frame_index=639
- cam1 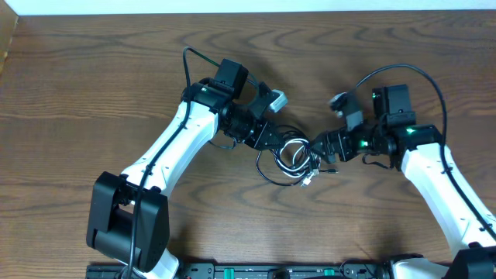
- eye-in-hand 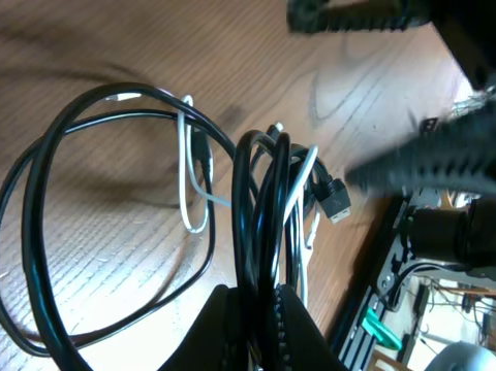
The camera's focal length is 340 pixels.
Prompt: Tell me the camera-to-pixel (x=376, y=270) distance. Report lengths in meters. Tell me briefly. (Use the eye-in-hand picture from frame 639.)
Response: Roughly 0.381 m from the viewpoint.

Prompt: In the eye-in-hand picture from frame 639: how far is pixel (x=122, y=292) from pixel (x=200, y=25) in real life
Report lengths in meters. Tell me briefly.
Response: Somewhere around 0.202 m.

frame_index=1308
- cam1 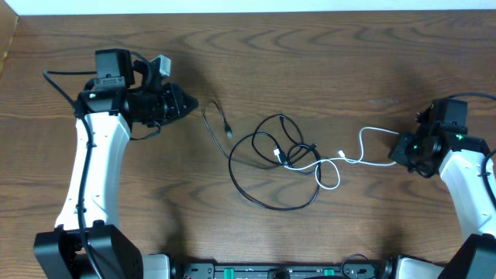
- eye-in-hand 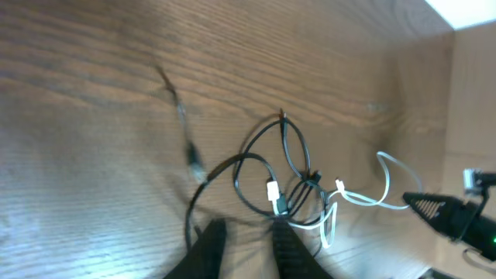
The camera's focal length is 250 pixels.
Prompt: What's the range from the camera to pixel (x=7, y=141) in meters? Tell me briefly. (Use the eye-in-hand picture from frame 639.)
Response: It's about 0.179 m away.

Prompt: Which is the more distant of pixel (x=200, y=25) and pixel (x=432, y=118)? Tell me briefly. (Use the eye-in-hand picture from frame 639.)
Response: I'd go with pixel (x=432, y=118).

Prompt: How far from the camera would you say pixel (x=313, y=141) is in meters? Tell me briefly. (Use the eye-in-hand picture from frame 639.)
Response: About 0.347 m from the camera.

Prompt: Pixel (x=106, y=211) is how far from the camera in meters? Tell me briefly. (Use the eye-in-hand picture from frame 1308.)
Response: Pixel (x=106, y=211) sits about 0.232 m away.

